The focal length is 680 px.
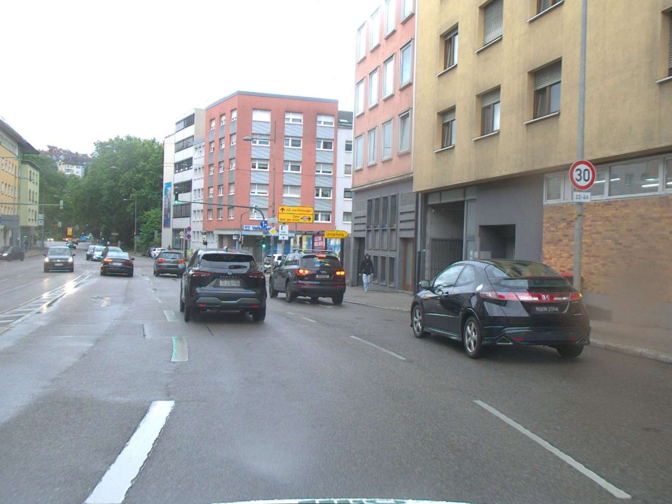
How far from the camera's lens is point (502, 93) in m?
20.7

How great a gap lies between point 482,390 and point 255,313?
8.10 metres

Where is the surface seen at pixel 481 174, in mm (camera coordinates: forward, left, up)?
(21810, -4664, 2358)

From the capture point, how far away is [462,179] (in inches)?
915

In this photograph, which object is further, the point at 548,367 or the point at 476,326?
the point at 476,326

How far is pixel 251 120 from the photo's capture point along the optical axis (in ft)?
258

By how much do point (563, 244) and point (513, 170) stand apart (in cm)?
284

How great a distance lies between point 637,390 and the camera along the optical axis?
7.99 meters

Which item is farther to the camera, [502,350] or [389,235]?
[389,235]

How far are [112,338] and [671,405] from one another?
29.4 ft

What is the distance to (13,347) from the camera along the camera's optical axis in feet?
34.8

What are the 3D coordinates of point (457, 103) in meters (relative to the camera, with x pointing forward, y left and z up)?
(23.82, -4.23, 4.95)

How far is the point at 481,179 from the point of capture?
21846 millimetres

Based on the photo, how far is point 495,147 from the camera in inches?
827

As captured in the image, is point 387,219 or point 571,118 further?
point 387,219

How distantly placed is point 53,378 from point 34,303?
40.3ft

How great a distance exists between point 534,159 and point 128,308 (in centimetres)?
1172

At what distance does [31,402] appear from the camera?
22.2ft

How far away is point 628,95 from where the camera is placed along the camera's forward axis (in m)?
15.1

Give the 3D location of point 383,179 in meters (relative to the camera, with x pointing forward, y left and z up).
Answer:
(32.66, -2.29, 3.33)

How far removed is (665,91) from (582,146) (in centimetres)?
283

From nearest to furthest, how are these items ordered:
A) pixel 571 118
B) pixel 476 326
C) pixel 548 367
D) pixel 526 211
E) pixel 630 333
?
pixel 548 367, pixel 476 326, pixel 630 333, pixel 571 118, pixel 526 211

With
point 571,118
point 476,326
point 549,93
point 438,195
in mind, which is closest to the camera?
point 476,326
